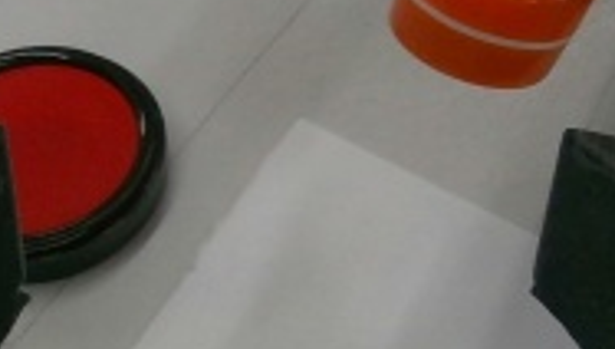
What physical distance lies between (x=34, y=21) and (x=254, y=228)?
0.336ft

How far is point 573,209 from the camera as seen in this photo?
8.7 centimetres

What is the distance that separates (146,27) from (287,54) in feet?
0.147

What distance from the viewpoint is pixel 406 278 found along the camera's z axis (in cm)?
17.9

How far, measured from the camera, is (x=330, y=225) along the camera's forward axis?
186 millimetres

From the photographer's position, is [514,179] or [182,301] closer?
[182,301]

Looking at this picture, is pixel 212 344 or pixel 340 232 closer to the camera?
pixel 212 344

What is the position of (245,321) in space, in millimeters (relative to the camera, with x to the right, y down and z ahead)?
(-15, 35, 168)

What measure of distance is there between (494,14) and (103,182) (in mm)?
109

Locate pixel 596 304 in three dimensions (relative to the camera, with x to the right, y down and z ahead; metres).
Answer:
(0.033, 0.015, 0.085)

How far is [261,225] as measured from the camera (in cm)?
18.4

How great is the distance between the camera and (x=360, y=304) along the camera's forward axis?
0.174 meters

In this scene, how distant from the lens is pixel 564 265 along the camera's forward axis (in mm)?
90

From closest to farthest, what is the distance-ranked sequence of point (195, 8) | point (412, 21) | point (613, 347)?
point (613, 347) → point (412, 21) → point (195, 8)

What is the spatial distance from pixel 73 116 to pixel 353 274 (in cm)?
8.4

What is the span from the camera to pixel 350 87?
0.215 metres

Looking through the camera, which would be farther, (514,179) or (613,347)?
(514,179)

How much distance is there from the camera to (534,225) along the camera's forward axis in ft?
0.628

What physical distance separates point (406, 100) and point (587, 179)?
131 millimetres

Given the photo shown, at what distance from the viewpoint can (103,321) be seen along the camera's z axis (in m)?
0.165

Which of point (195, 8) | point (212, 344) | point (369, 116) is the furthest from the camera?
point (195, 8)

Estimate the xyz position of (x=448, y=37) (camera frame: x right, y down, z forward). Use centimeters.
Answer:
(1.9, -1.8, 10.1)

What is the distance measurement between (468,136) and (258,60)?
0.214ft
